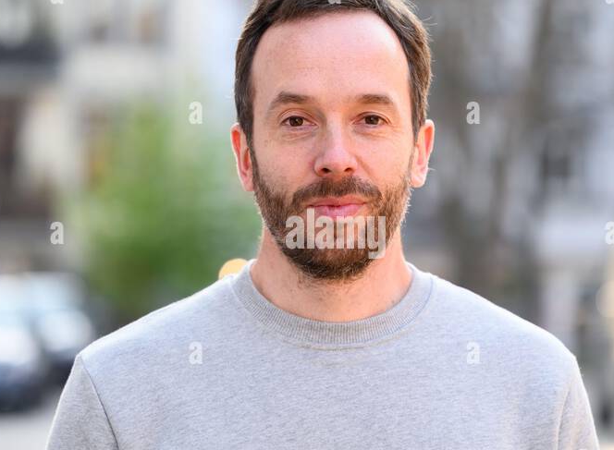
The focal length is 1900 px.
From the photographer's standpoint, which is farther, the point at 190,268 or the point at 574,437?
the point at 190,268

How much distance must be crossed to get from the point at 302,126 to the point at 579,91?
34042 mm

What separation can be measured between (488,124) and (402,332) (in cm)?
3177

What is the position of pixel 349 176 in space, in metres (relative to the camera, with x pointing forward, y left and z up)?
(2.62, -0.06, 0.07)

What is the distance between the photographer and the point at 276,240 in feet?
8.68

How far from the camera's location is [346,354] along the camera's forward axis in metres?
2.59

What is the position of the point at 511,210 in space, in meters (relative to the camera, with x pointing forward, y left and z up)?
(36.19, -3.91, 0.28)

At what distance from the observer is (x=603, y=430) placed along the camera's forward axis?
19.8 m

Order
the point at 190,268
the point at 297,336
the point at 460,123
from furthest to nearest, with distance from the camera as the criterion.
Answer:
the point at 190,268 > the point at 460,123 > the point at 297,336

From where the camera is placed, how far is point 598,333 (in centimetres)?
2144

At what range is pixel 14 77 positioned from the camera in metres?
52.6

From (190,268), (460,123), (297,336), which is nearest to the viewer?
(297,336)

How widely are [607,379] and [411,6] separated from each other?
657 inches

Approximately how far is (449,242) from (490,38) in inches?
136

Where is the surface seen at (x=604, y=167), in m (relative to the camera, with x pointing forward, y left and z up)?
(57.35, -8.99, 1.73)

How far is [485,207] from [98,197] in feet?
66.6

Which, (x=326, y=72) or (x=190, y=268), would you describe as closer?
(x=326, y=72)

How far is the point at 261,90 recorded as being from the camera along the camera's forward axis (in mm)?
2703

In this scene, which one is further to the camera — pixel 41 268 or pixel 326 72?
pixel 41 268

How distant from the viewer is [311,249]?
259 cm

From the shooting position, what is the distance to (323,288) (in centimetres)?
260

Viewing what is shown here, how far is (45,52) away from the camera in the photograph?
5280 centimetres

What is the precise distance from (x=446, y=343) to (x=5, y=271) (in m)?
50.4
